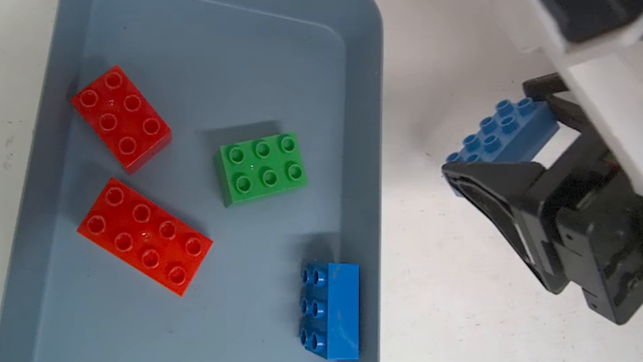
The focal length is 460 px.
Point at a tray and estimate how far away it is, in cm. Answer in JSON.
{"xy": [368, 176], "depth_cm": 28.3}
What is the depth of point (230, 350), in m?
0.262
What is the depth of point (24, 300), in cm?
21.8
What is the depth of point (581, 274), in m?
0.194
